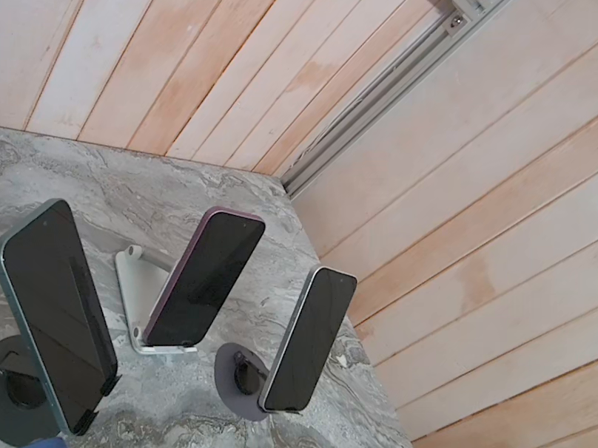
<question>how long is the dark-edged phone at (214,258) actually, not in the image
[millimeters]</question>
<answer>146</answer>
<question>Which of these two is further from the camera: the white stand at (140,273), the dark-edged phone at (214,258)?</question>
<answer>white stand</answer>
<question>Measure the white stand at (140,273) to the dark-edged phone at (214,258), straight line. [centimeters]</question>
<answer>11.1</answer>
